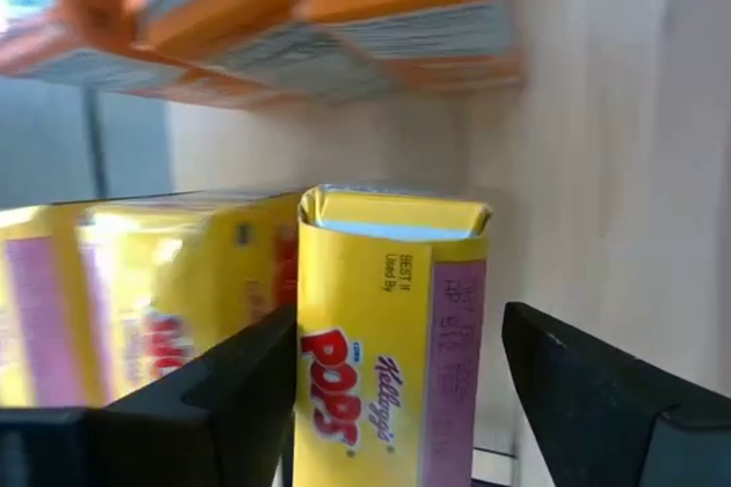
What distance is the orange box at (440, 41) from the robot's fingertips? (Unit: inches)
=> Around 2.7 inches, I'd say.
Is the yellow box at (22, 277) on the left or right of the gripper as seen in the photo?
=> Should be left.
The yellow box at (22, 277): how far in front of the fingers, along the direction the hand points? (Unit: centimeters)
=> 1.5 centimeters from the fingertips.
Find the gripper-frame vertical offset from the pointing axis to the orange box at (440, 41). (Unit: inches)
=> You'd move 2.6 inches up.
